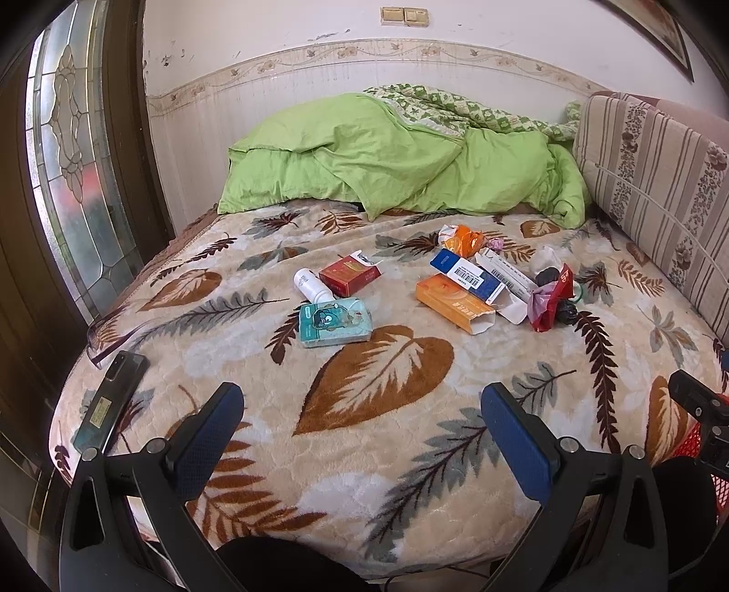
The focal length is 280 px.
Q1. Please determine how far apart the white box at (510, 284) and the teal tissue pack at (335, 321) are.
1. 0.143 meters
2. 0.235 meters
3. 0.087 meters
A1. 2

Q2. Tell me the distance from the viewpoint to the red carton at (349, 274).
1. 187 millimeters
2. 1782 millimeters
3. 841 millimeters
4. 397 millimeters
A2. 4

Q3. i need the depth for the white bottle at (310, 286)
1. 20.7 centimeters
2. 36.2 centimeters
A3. 2

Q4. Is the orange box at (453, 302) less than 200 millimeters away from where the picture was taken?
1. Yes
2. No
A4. 2

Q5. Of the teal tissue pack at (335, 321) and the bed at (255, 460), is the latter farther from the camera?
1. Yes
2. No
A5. 2

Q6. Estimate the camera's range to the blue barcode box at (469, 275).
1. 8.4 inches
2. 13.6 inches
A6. 2

